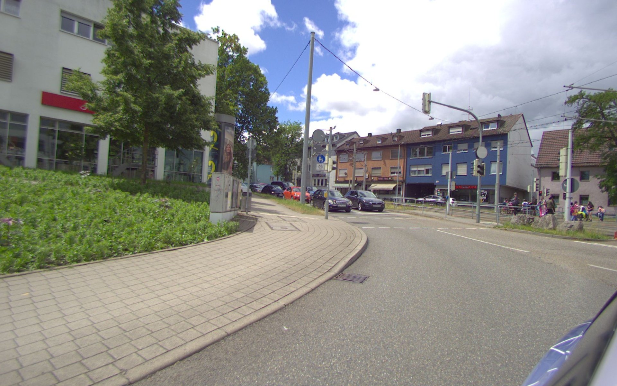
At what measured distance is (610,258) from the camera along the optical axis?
7.69m

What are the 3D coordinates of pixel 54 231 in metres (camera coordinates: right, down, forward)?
(-4.91, 0.79, 6.29)

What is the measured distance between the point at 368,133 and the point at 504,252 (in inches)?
2242

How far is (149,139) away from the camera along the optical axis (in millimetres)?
17465

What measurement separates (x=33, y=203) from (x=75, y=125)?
1946 centimetres

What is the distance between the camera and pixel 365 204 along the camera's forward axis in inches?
879

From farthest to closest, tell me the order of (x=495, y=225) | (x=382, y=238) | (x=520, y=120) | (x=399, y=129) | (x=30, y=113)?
(x=399, y=129) → (x=520, y=120) → (x=30, y=113) → (x=495, y=225) → (x=382, y=238)

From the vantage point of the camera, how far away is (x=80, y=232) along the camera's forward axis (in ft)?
20.1

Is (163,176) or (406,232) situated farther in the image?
(163,176)

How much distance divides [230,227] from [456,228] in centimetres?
952

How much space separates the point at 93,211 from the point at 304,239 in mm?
5265

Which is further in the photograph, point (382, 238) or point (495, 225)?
point (495, 225)

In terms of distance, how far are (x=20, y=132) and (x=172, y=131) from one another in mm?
15869

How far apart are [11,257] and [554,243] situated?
515 inches

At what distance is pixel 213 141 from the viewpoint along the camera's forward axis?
1907 cm

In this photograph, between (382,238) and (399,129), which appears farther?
(399,129)

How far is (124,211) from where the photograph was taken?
8716 millimetres

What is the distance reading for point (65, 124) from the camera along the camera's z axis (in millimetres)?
24202

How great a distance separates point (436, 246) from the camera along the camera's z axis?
8719 mm

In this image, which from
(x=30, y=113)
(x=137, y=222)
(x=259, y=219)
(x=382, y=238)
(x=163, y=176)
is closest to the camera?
(x=137, y=222)

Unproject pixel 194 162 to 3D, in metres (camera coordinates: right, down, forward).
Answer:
(-8.37, -1.95, 24.32)

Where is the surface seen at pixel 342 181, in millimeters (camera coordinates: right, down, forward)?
(7434, -1531, 61744)

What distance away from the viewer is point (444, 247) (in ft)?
28.5
